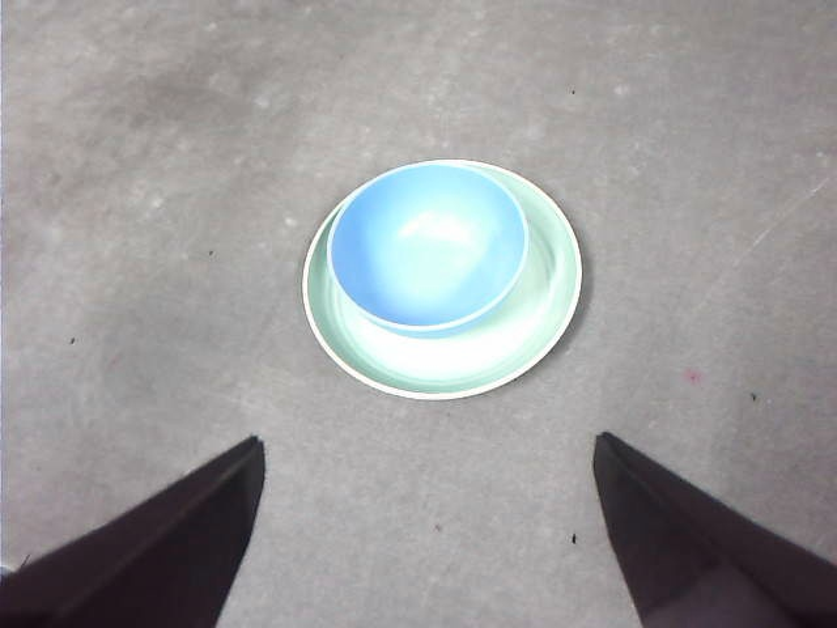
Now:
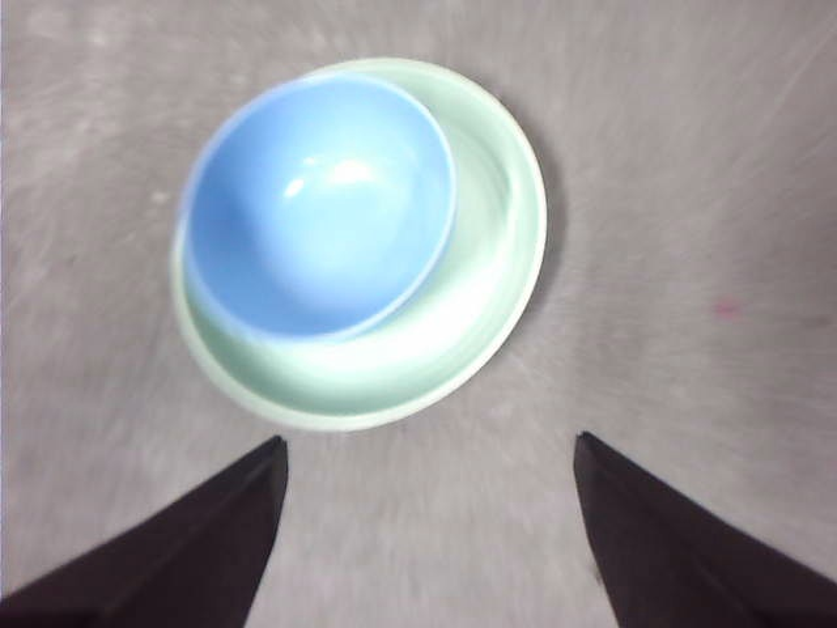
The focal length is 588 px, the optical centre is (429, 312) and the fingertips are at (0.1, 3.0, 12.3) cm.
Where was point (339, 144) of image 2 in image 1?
[446, 209]
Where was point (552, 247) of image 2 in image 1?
[578, 312]
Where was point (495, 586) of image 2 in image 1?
[498, 533]
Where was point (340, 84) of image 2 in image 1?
[456, 171]
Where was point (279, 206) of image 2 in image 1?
[392, 240]
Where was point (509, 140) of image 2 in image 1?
[562, 233]
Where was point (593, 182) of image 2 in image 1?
[613, 275]
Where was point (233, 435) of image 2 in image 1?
[317, 398]
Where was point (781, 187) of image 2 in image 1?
[742, 305]
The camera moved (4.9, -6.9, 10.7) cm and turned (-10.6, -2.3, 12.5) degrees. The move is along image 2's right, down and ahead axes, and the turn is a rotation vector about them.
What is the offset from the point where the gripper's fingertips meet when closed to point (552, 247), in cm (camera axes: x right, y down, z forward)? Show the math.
Match in image 1: (578, 312)
Lens distortion: small
Corrected for the turn = (578, 312) rotated by (10.6, 2.3, -12.5) degrees = (591, 166)
Parallax in y = 166 - 247 = -81 px
Pixels from centre = 166 - 312 = -146 px
Depth = (focal length × move down - pixels from centre × move ahead) / parallax = (588 × (-6.9) - (-146) × 10.7) / (-81) = (-4057.2 - (-1562.2)) / (-81) = -2495 / (-81) = 30.8 cm
Right of the camera = (x - centre x) × depth / focal length = (552 - 429) × 30.8 / 588 = 6.4 cm
Down from the camera = (y - centre y) × depth / focal length = (247 - 312) × 30.8 / 588 = -3.4 cm
From the fingertips = (right, down, depth) - fingertips = (6.4, -3.4, 30.8) - (0.1, 3.0, 12.3) = (6.3, -6.4, 18.5) cm
Between the fingers? no
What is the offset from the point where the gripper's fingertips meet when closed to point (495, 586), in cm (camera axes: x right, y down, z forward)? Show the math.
Match in image 1: (498, 533)
Lens distortion: small
Corrected for the turn = (498, 533) rotated by (10.6, 2.3, -12.5) degrees = (551, 396)
Parallax in y = 396 - 586 = -190 px
Pixels from centre = 396 - 312 = 84 px
Depth = (focal length × move down - pixels from centre × move ahead) / parallax = (588 × (-6.9) - 84 × 10.7) / (-190) = (-4057.2 - 898.8) / (-190) = -4956 / (-190) = 26.1 cm
Right of the camera = (x - centre x) × depth / focal length = (495 - 429) × 26.1 / 588 = 2.9 cm
Down from the camera = (y - centre y) × depth / focal length = (586 - 312) × 26.1 / 588 = 12.2 cm
From the fingertips = (right, down, depth) - fingertips = (2.9, 12.2, 26.1) - (0.1, 3.0, 12.3) = (2.8, 9.2, 13.8) cm
Between the fingers? no
